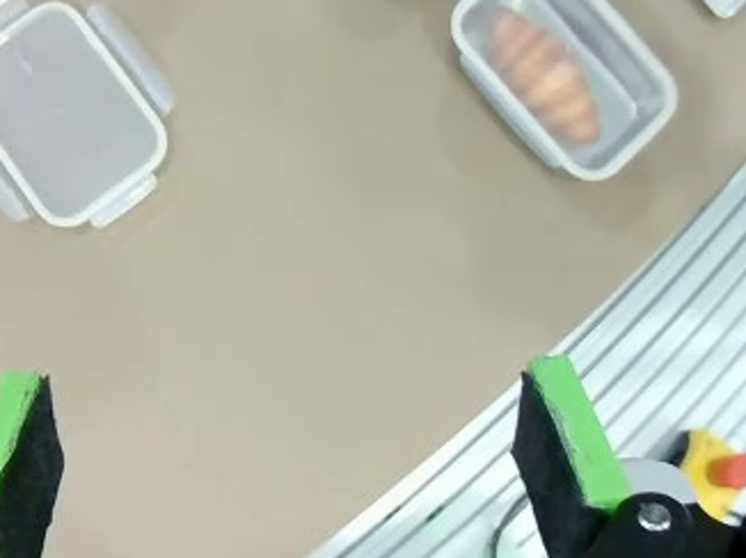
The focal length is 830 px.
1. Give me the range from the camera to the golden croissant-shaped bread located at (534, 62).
approx. 683 mm
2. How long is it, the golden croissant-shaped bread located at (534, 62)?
approx. 137 mm
